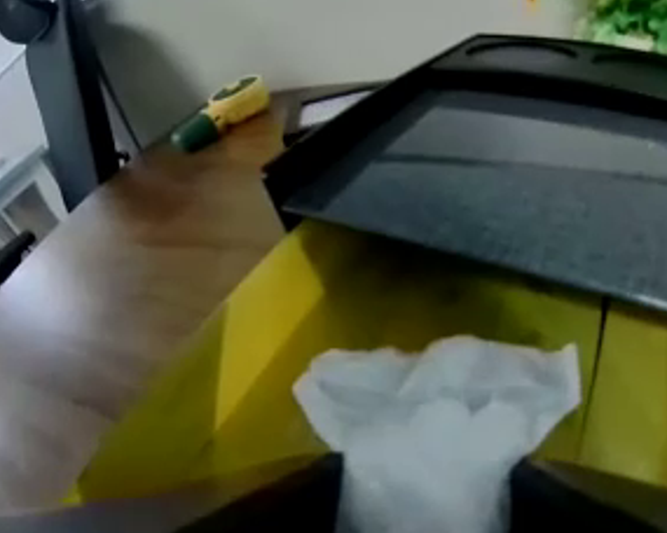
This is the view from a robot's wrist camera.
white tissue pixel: 429,450
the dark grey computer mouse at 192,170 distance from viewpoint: Not in frame.
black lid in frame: Y.
